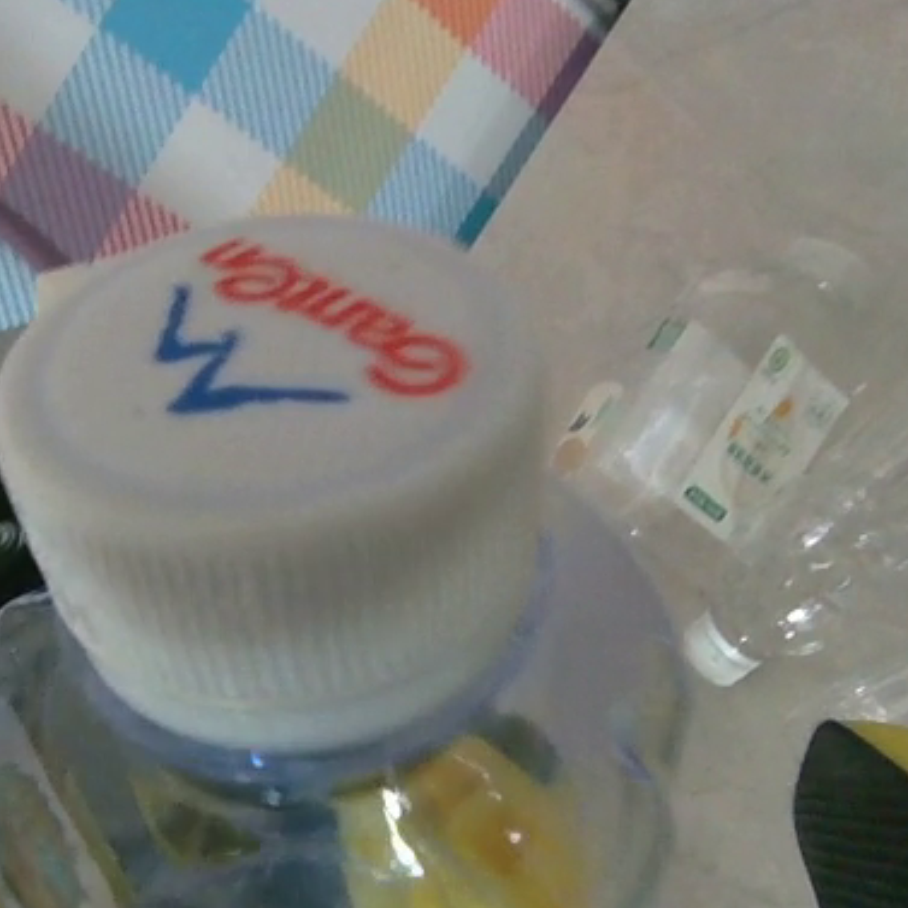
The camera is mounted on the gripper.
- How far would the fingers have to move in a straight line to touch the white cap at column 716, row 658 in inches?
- approx. 13.6 in
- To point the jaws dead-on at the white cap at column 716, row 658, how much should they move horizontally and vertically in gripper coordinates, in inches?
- right 5.8 in; down 7.6 in
